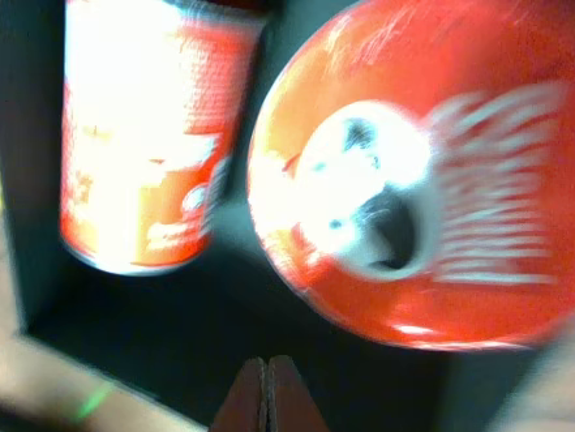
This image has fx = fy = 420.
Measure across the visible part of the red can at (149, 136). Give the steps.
Actual size ~ 6.2 cm
Endpoints: (64, 134), (233, 139)
Size in pixels = sqrt((233 - 64)**2 + (139 - 134)**2) = 169 px
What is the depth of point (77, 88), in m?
0.140
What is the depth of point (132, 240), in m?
0.164
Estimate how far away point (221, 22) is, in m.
0.129
